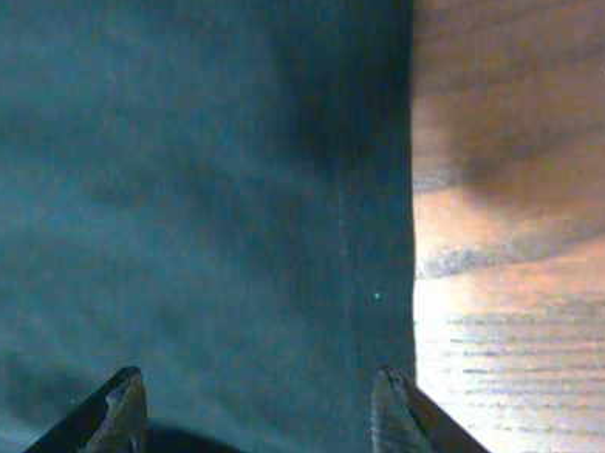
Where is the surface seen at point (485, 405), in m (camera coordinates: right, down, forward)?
(0.052, 0.051, 0.148)

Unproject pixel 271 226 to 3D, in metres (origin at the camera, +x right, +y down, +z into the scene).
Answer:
(-0.010, 0.000, 0.154)

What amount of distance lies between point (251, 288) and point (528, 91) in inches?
3.73

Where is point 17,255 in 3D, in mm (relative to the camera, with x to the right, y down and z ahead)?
(-109, 11, 184)

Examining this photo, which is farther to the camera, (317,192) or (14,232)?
(14,232)

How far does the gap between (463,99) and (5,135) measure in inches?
6.07

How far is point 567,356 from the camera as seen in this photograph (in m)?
0.139

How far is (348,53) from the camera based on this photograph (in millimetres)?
137

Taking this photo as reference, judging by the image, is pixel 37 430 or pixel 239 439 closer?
pixel 239 439

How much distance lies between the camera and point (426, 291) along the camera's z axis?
0.478 feet

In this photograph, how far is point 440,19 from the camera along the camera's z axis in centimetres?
12.9

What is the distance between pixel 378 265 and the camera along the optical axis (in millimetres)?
148

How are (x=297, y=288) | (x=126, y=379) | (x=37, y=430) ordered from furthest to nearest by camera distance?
(x=37, y=430)
(x=297, y=288)
(x=126, y=379)

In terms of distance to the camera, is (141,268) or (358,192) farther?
(141,268)

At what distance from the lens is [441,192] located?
0.138 meters

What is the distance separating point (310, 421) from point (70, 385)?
0.317 ft

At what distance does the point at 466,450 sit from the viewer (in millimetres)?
66

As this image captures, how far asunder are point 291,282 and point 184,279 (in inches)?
1.44

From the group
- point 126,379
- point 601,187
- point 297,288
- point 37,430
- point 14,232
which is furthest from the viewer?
point 37,430

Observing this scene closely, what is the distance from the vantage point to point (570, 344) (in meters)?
0.138

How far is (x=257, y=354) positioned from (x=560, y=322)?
3.49 inches

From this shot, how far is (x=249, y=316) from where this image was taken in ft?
0.533

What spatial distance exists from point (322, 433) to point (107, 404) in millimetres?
107
